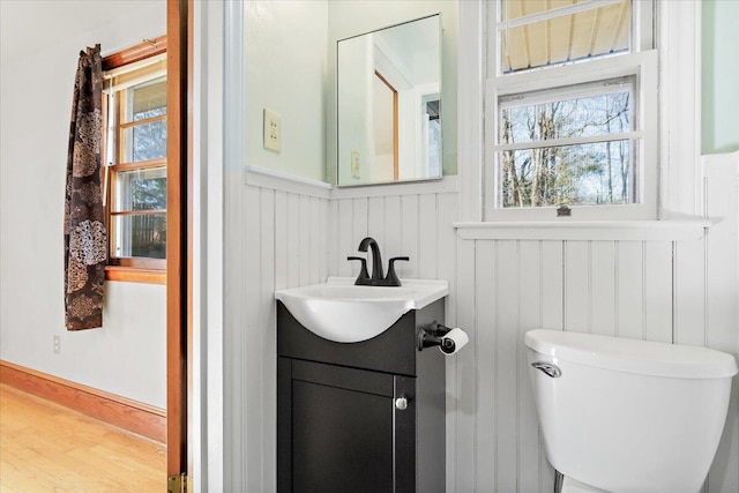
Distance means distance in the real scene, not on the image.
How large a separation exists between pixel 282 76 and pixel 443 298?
923 mm

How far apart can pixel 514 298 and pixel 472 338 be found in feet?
0.63

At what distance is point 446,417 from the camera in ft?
4.33

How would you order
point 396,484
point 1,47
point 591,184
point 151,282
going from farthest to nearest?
point 1,47
point 151,282
point 591,184
point 396,484

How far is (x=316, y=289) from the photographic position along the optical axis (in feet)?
4.34

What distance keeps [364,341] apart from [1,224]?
9.82 ft

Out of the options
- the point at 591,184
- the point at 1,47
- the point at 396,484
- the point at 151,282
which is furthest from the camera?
the point at 1,47

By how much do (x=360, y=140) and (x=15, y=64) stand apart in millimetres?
2644

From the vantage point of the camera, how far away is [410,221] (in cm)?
139

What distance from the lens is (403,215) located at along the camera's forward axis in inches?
55.2

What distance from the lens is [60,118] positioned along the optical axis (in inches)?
89.4

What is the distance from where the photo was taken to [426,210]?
136 cm

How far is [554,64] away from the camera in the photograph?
1.27m

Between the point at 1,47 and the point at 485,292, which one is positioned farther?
the point at 1,47

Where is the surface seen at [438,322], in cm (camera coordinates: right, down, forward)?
(22, 24, 124)

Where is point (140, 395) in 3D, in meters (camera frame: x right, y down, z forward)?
(-1.16, 0.75, 1.96)

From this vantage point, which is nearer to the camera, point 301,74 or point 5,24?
point 301,74

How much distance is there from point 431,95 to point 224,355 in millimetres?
1083

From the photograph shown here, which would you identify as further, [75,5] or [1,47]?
[1,47]

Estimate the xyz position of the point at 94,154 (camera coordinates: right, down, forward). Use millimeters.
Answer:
(-1470, -493, 2064)

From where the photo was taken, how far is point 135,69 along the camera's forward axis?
6.80 feet

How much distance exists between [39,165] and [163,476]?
202 cm

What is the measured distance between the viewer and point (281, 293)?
1.20m
